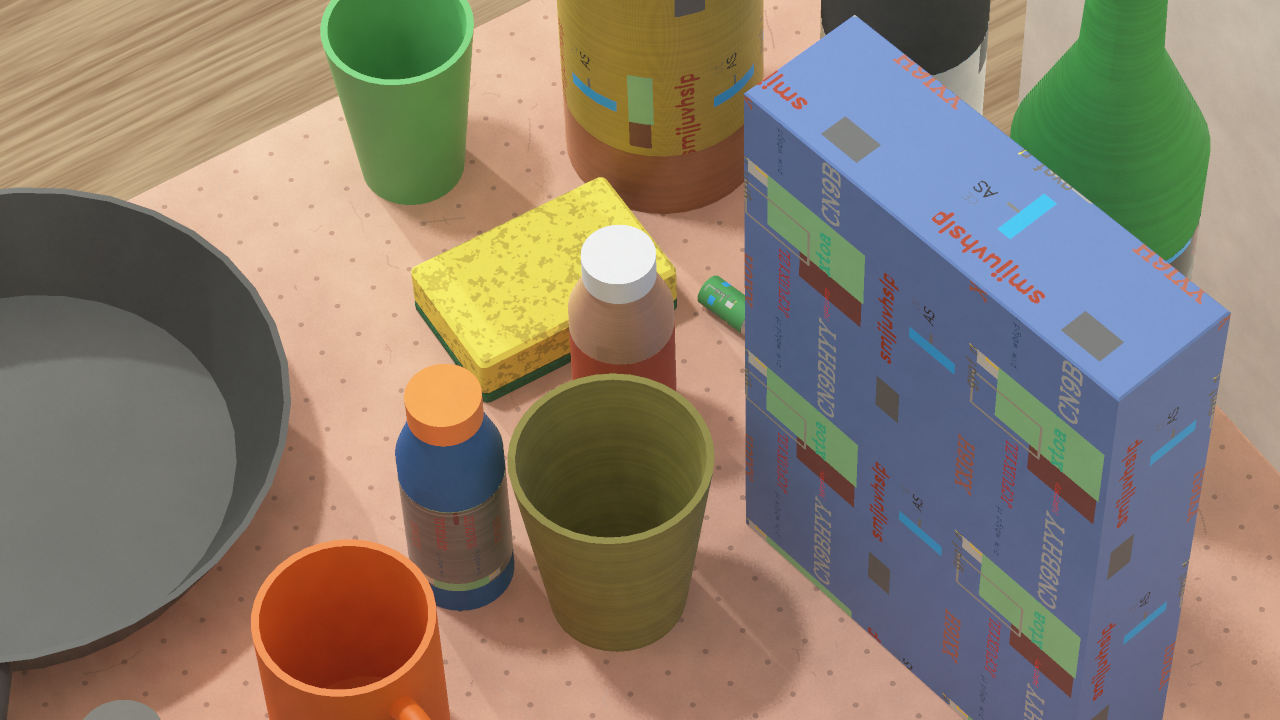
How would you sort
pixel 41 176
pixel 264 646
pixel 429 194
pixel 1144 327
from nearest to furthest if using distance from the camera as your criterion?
pixel 1144 327, pixel 264 646, pixel 429 194, pixel 41 176

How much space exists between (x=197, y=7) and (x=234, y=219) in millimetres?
1299

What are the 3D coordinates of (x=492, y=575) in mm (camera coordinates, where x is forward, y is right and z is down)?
(1524, -60, 87)

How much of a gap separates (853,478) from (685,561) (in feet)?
0.262

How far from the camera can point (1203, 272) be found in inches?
77.24

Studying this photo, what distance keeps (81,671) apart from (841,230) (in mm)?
390

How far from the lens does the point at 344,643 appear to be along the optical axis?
1.493m

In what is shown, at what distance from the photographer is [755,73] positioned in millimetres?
1620

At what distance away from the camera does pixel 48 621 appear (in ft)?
5.033

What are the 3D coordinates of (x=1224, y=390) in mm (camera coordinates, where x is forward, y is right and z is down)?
(2005, 311, 16)

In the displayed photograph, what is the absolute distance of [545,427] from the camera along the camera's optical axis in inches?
58.52

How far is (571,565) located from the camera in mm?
1462

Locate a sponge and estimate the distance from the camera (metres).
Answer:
[519, 288], 1.598 metres

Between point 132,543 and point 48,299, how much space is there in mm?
135

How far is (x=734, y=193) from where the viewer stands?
1.662m

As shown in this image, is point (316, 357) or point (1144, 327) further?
point (316, 357)

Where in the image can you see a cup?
[403, 114]

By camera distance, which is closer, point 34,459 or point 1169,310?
point 1169,310

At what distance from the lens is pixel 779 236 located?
1380 millimetres
